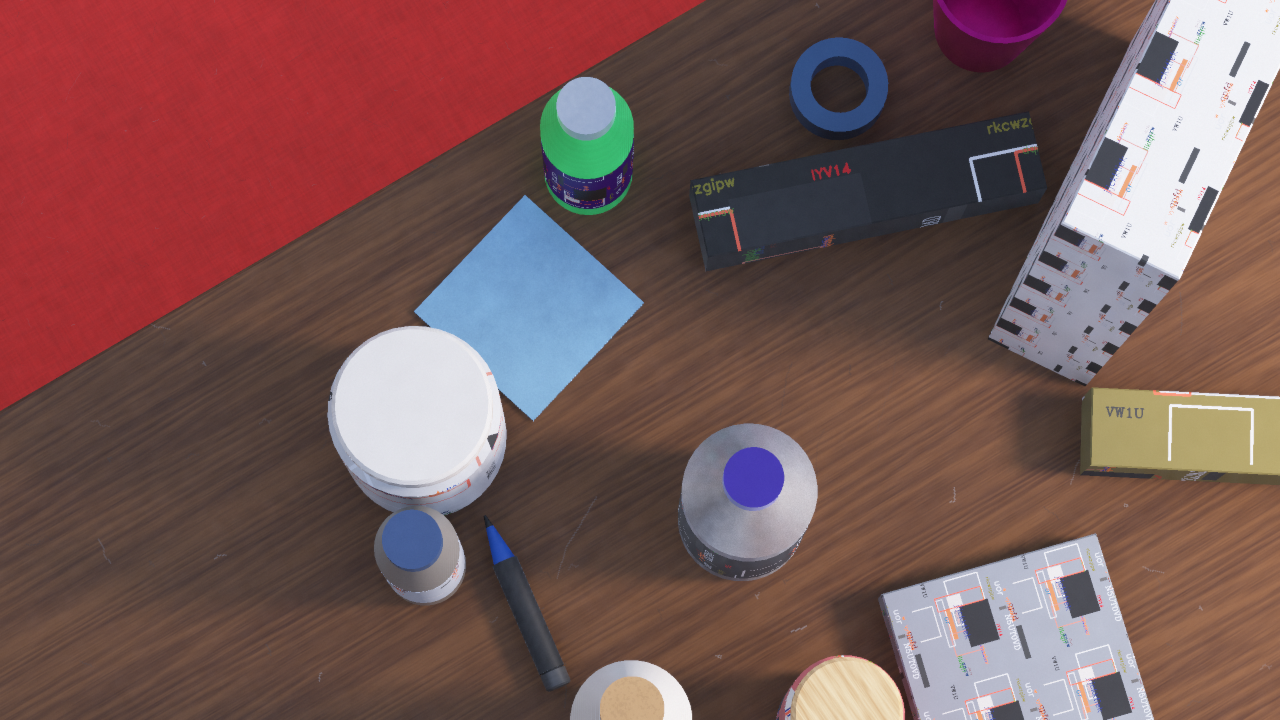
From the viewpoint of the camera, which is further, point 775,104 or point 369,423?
point 775,104

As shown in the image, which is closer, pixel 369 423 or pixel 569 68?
pixel 369 423

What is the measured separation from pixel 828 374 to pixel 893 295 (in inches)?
2.24

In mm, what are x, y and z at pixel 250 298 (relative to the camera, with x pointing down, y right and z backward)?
(-34, -213, -1710)

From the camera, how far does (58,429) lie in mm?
1697

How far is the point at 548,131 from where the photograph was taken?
5.302 ft

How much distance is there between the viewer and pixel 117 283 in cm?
257.4

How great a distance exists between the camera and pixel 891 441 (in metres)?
1.699

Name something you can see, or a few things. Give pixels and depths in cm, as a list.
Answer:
- bottle (420,555): 156.9 cm
- jar (418,420): 158.6 cm

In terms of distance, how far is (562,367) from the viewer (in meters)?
1.702

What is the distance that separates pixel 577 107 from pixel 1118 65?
0.336 metres

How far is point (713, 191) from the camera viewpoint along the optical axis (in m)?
1.684

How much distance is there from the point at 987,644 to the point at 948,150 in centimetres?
26.6

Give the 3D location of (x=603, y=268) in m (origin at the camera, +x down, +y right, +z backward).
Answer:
(-0.050, -0.020, -1.712)

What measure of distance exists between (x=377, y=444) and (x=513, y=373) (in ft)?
0.454

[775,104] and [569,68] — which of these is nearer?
[775,104]

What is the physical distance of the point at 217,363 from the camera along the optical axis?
1.704 meters

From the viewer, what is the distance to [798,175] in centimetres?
168.6
